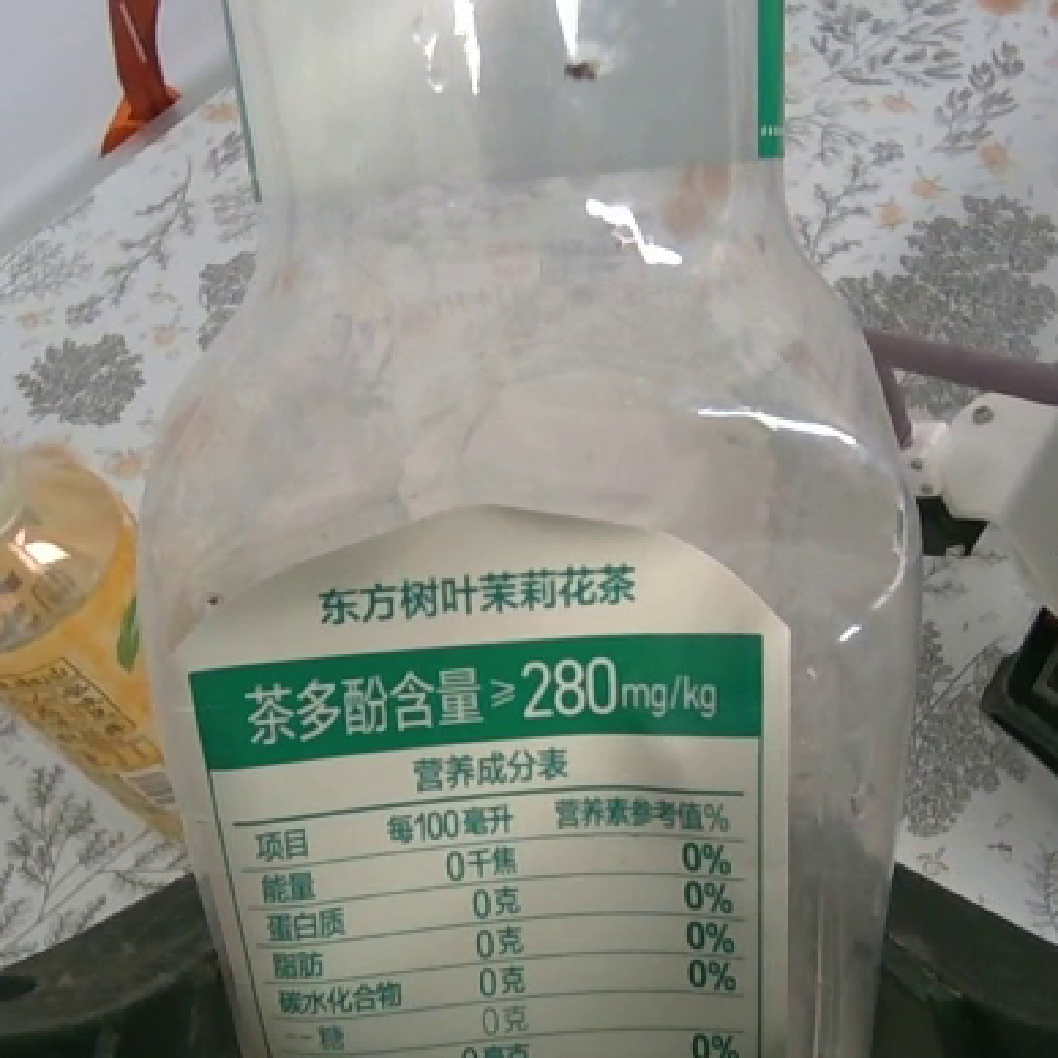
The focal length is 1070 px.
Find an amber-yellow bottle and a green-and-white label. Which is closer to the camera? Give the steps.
Amber-yellow bottle: at (12, 584), depth: about 25.7 cm
Green-and-white label: at (492, 729), depth: about 7.4 cm
Compare the depths: 7.4 < 25.7
Closer to the camera: green-and-white label
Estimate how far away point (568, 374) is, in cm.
6.9
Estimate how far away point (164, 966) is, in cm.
7.9
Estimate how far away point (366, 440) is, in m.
0.071
